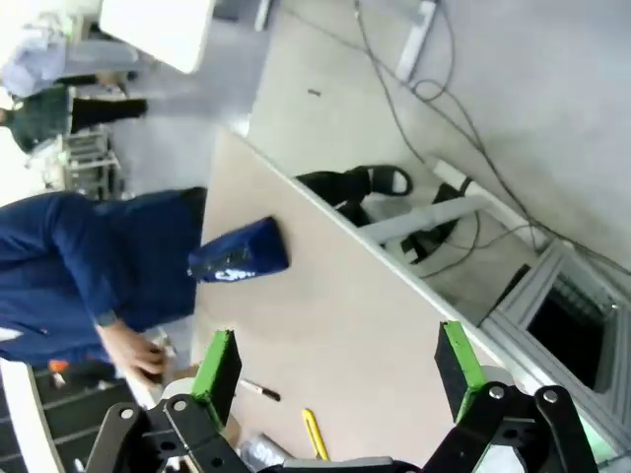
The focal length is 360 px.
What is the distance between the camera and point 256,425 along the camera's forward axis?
76.5 centimetres

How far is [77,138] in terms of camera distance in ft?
10.96

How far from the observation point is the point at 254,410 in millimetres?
748

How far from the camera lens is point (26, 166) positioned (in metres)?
2.95

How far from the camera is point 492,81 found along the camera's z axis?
956 mm

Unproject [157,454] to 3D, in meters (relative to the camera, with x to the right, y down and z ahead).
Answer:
(-0.049, 0.065, 0.090)

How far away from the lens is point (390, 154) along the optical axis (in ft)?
4.22

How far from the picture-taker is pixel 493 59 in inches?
36.62

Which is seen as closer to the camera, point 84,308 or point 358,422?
point 358,422

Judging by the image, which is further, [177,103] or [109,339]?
[177,103]

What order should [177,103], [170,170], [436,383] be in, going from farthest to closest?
1. [170,170]
2. [177,103]
3. [436,383]

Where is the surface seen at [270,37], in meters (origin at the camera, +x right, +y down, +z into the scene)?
(-0.225, -1.040, 1.585)

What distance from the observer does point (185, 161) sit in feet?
7.73

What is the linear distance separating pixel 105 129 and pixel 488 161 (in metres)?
4.41

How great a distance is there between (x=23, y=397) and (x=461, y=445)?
21.848ft

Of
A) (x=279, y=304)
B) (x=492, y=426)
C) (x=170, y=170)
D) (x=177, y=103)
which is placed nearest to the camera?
(x=492, y=426)

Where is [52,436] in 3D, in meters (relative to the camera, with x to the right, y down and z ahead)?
(-4.264, 3.099, 4.086)

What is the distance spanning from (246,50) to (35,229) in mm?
1478

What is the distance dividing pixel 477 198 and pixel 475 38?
0.53 m

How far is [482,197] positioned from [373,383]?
799mm

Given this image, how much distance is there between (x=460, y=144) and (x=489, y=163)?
11.7 centimetres

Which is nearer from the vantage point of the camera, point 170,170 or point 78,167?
point 170,170

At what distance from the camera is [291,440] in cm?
66.1
